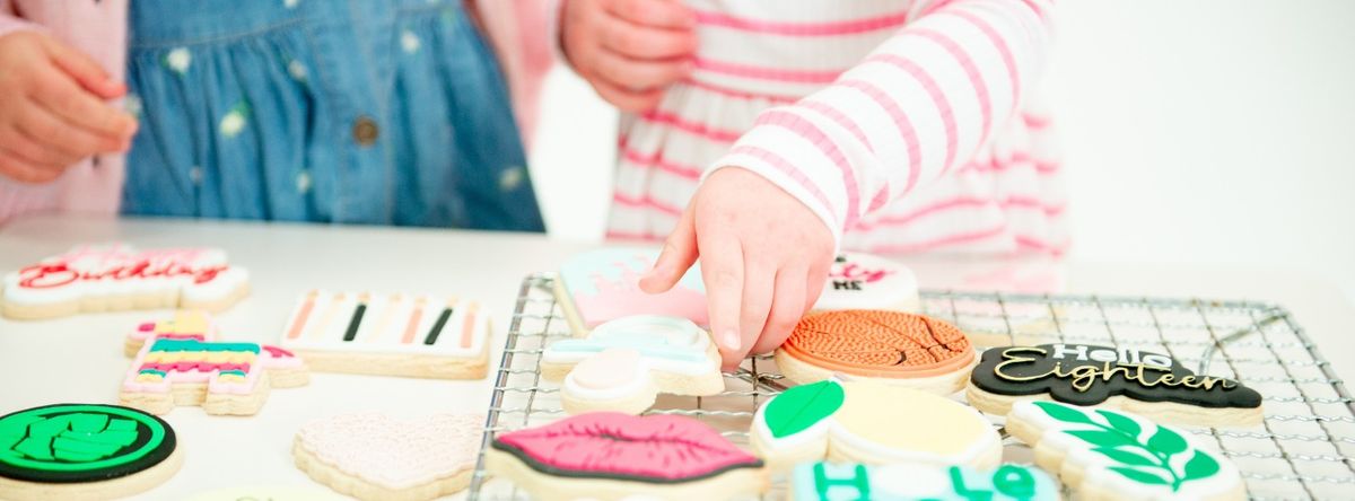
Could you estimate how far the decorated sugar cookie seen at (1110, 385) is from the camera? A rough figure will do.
Roughly 68 cm.
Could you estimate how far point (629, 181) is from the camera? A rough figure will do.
Roughly 93 cm.
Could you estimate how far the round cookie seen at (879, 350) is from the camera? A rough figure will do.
Roughly 71 cm.
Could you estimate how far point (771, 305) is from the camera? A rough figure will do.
Roughly 69 cm.
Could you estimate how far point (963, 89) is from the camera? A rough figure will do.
Roughly 76 cm.
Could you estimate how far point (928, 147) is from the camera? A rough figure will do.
Roughly 75 cm.
